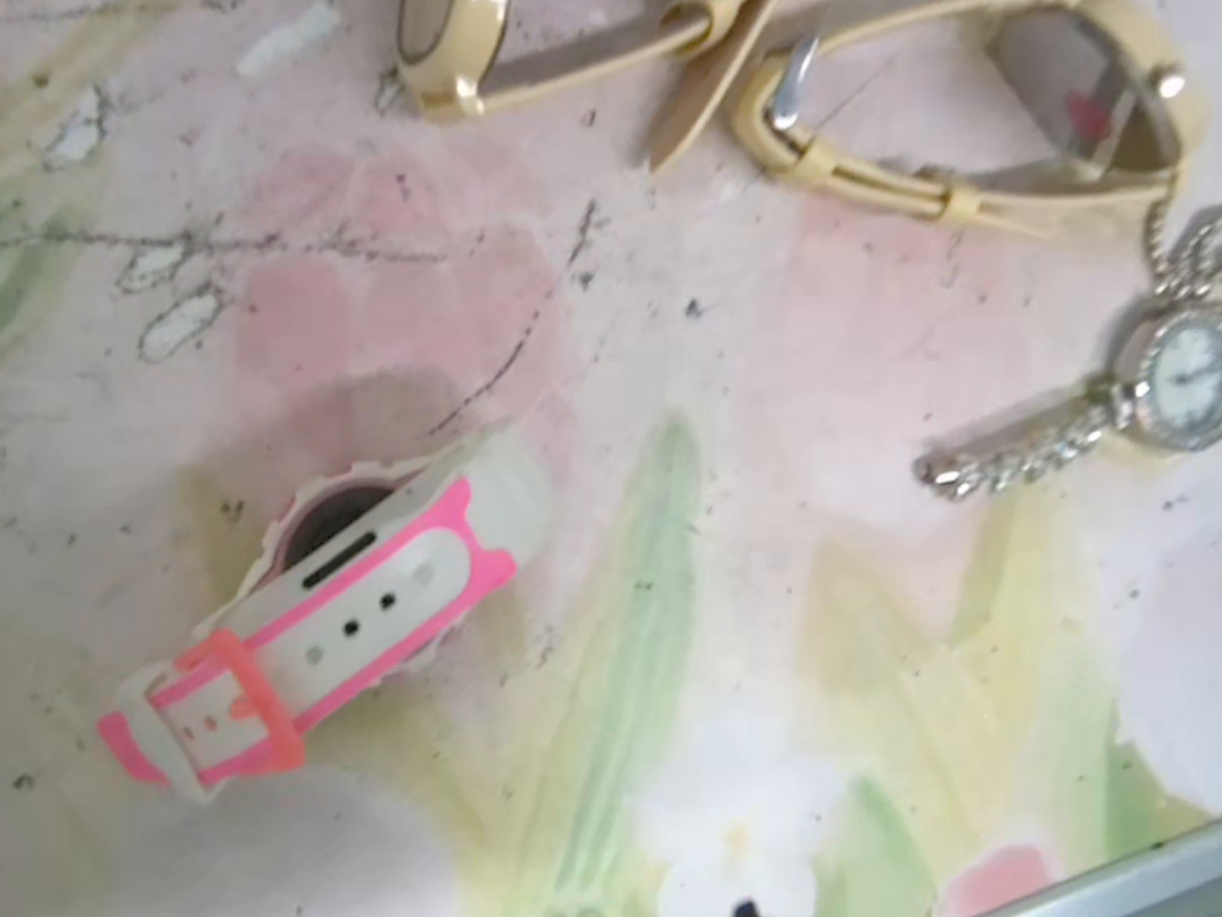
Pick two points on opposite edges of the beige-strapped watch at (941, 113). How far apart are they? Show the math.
Real span ≈ 7.1 cm
Endpoints: (731, 124), (1197, 101)
Span in the image = √((1197 - 731)² + (124 - 101)²) = 467 px
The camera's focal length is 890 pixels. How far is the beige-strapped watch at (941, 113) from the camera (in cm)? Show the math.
Depth = focal length · real span / span in the image = 890 · 7.1 / 467 = 13.5 cm
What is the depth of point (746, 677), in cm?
16.5
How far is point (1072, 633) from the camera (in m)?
0.177
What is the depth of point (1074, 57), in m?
0.148
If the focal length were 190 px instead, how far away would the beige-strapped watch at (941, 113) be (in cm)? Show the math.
Depth = focal length · real span / span in the image = 190 · 7.1 / 467 = 2.9 cm
